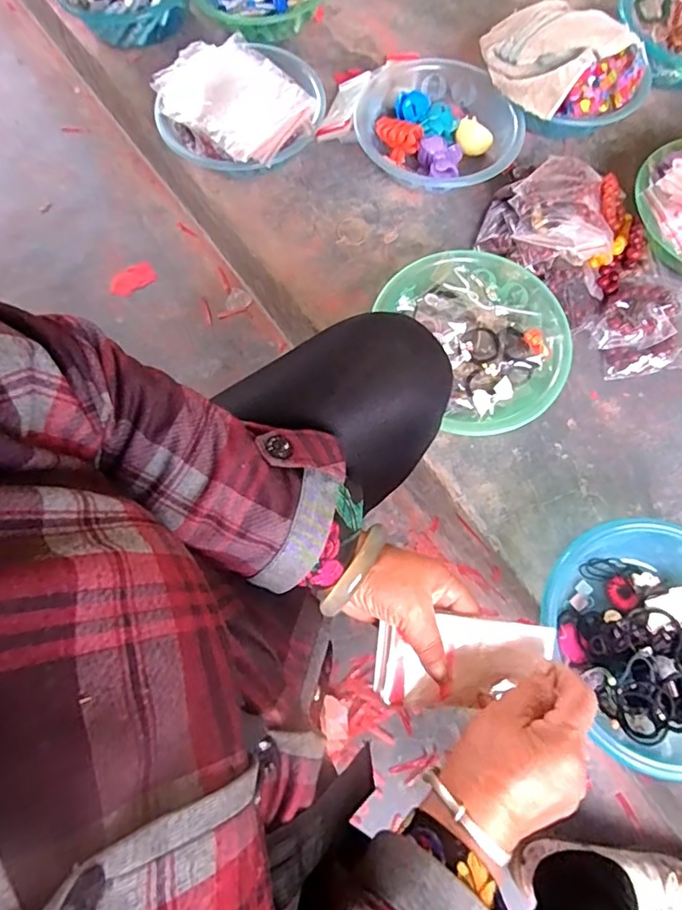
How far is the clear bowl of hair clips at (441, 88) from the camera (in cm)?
79.3
